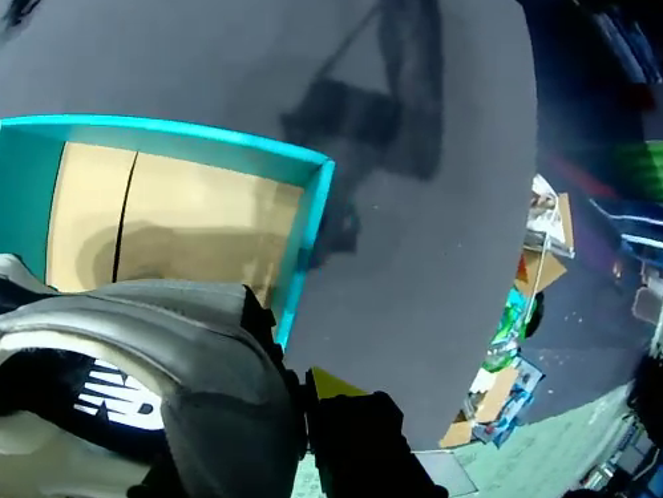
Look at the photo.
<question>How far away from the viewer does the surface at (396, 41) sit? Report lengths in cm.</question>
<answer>Looks like 31.6 cm.</answer>
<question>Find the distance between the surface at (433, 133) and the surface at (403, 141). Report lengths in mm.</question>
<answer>That's roughly 51 mm.</answer>
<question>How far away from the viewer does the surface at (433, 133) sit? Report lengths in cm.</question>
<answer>34.1 cm.</answer>
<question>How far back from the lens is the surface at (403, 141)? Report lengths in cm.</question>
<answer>It's roughly 33.4 cm from the lens.</answer>
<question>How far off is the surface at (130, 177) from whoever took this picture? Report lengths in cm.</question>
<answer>The camera is 27.3 cm from the surface at (130, 177).</answer>
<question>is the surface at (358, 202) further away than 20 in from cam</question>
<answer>No</answer>
